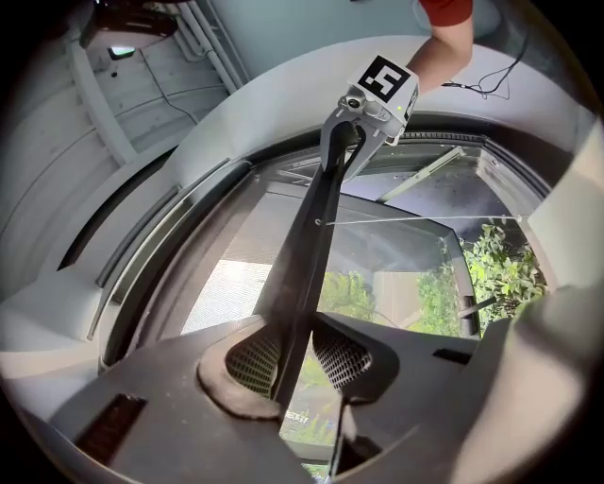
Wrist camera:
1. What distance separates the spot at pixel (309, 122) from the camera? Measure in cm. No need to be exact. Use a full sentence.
The estimated depth of the spot at pixel (309, 122) from the camera is 36 cm.
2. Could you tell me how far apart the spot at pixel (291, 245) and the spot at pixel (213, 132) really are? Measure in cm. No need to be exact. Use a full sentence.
The real-world distance between the spot at pixel (291, 245) and the spot at pixel (213, 132) is approximately 64 cm.
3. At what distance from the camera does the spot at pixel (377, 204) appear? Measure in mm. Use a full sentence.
The spot at pixel (377, 204) is at a depth of 441 mm.
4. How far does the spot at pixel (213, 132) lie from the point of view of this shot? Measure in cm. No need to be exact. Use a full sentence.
Looking through the camera, the spot at pixel (213, 132) is about 44 cm away.
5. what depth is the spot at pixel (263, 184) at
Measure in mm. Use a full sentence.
The range from the camera to the spot at pixel (263, 184) is 503 mm.
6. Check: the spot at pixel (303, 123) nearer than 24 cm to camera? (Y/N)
N.
